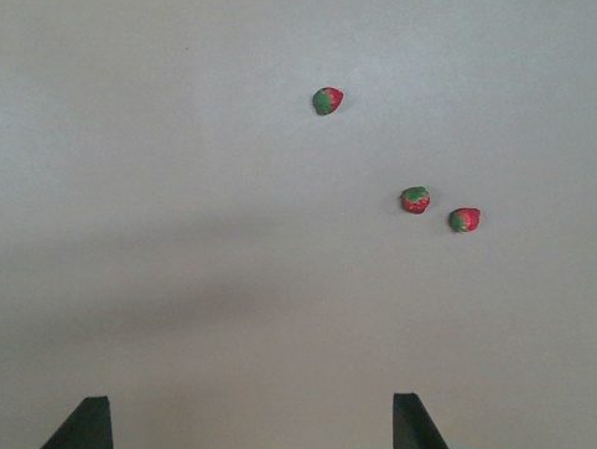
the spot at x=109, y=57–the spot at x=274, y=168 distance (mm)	243
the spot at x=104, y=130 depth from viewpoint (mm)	597
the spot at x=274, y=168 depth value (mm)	613
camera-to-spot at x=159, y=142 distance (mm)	602
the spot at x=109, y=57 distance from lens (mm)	581
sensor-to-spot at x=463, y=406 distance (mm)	680
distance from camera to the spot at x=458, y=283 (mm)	649
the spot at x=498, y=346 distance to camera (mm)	665
